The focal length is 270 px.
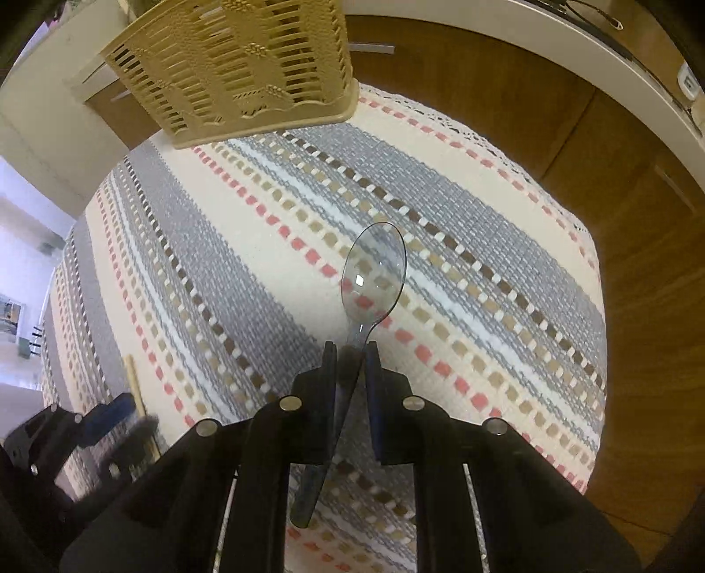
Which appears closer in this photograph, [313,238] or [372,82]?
[313,238]

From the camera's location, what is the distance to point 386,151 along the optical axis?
6.53 inches

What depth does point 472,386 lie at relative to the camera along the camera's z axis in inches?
4.69

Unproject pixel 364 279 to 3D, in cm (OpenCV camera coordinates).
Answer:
(0.7, -0.4, 14.3)

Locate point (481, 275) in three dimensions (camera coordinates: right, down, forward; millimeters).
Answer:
(71, -6, 134)

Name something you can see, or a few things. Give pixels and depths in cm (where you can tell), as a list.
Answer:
- cloth [220, 246]: 16.1 cm
- clear plastic spoon [375, 273]
- stick [131, 375]: 14.2 cm

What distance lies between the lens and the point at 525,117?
0.228 meters

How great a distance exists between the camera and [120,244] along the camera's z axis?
0.181 metres

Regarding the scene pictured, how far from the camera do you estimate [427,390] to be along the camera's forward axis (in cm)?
12.2

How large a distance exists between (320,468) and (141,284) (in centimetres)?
18.0

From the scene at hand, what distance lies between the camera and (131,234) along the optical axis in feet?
0.594

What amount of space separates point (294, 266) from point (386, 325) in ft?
0.197

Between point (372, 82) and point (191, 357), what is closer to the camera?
point (191, 357)

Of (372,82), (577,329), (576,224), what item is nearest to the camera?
(577,329)

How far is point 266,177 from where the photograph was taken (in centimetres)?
17.3

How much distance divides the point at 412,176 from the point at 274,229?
0.092m

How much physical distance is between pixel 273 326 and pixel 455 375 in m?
0.098

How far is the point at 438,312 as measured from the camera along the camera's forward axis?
132mm
